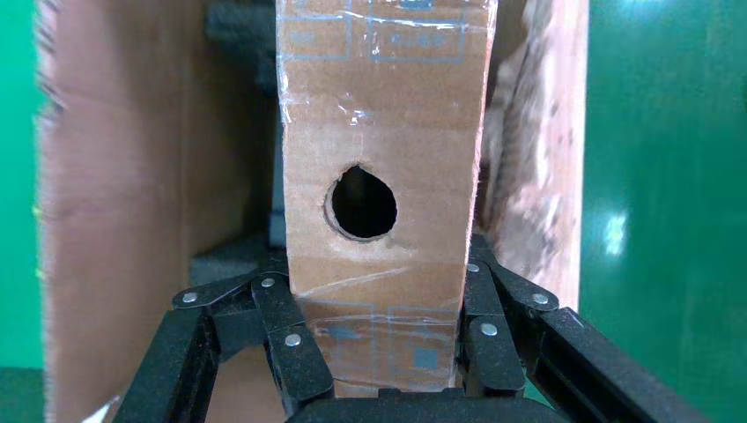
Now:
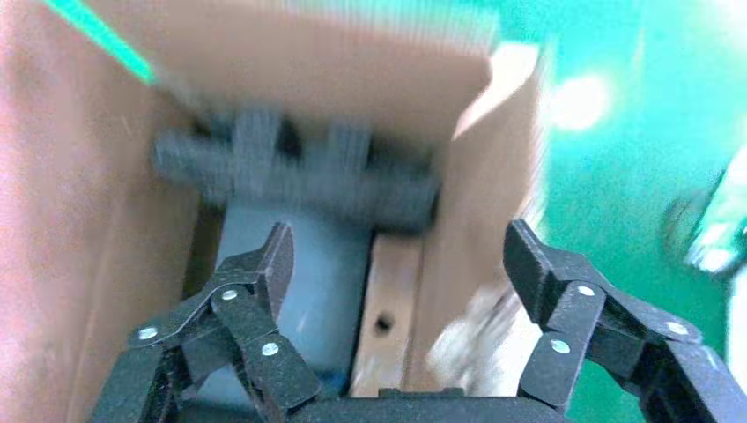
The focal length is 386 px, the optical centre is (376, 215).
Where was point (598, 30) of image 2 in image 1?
out of view
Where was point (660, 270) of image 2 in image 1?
[703, 134]
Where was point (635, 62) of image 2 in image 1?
out of view
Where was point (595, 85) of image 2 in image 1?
out of view
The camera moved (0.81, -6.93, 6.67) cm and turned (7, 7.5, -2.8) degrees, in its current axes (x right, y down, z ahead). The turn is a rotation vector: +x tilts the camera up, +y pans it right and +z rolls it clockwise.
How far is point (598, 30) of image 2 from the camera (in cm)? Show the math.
Match in image 1: out of view, so can't triangulate
Depth by eye ≈ 36.5 cm
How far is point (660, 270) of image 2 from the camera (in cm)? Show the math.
Match in image 1: (703, 134)
Lens distortion: small
Corrected for the turn = (703, 134) rotated by (-7, -7.5, 2.8) degrees = (623, 201)
Parallax in y = 201 - 270 = -69 px
Pixels from centre = 201 - 215 = -14 px
Depth = (focal length * move down - pixels from centre * move ahead) / parallax = (386 * (-6.93) - (-14) * 6.67) / (-69) = (-2674.98 - (-93.38)) / (-69) = -2581.6 / (-69) = 37.4 cm
